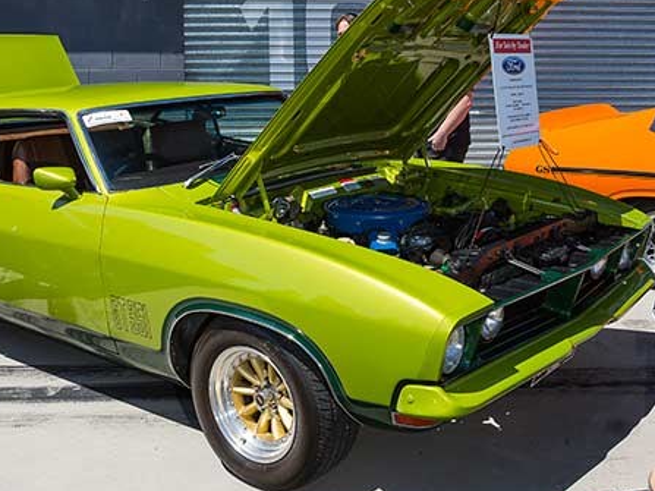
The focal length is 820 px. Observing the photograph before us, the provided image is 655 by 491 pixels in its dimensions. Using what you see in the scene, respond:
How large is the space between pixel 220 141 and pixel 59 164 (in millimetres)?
855

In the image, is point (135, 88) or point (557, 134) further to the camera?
point (557, 134)

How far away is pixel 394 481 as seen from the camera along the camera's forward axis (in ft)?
10.8

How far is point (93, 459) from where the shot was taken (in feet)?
11.6

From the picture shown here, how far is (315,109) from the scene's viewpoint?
342 centimetres

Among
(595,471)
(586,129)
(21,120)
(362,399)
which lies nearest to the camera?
(362,399)

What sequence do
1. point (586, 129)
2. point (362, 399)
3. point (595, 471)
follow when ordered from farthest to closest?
point (586, 129) → point (595, 471) → point (362, 399)

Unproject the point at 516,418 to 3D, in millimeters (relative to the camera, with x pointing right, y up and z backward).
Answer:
(871, -793, -3785)

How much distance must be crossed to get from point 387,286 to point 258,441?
3.20 ft

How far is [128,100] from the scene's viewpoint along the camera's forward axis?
153 inches

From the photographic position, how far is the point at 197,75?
27.1 feet

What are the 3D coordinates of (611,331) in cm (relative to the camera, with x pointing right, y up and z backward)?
(171, -52, -490)

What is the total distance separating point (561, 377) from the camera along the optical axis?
4216mm

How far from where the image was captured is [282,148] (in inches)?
138

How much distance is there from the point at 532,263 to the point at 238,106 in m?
1.79

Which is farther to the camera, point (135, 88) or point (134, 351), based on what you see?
point (135, 88)

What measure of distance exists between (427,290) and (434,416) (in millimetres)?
402

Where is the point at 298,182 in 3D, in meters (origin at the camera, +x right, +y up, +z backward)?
(-0.14, 0.30, -3.92)

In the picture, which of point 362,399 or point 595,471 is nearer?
point 362,399

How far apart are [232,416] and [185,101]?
1.61 metres

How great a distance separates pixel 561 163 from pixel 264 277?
336cm

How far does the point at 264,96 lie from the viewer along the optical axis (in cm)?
448

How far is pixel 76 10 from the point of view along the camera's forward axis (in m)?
7.94
